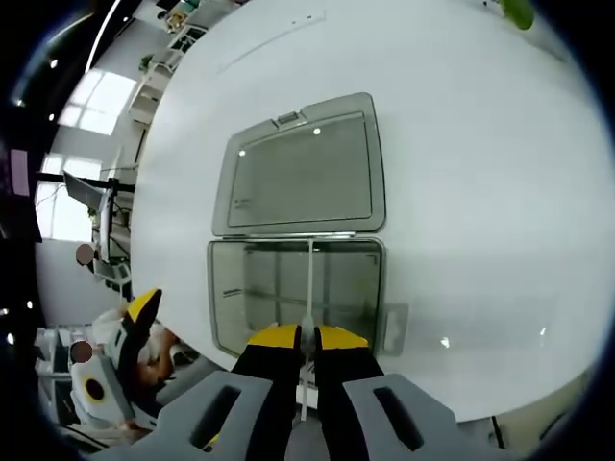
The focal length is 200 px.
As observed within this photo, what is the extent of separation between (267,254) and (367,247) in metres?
0.10

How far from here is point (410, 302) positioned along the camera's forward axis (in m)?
0.14

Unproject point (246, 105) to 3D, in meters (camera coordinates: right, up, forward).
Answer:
(-0.091, 0.193, 0.247)

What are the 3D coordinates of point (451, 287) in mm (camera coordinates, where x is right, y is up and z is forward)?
(111, -41, 126)

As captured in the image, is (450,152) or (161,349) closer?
(450,152)

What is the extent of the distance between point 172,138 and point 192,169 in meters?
0.20

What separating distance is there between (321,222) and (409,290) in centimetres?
8.8

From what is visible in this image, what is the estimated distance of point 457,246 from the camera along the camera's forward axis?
0.12 m

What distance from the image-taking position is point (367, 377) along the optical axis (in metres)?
0.06

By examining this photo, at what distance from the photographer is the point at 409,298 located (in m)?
0.14

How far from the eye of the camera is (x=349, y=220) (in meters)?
0.14

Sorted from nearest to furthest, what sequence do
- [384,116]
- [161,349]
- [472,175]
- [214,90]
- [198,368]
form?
1. [472,175]
2. [384,116]
3. [198,368]
4. [214,90]
5. [161,349]

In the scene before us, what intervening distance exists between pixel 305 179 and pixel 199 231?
200 mm

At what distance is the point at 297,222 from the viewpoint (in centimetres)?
15.6

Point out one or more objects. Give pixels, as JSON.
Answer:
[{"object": "long clear divider", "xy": [309, 282]}, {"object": "open clear plastic box", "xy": [220, 307]}]

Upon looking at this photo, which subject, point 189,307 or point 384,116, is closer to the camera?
point 384,116

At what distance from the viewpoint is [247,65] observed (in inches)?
10.41

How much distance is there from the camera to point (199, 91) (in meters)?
0.35
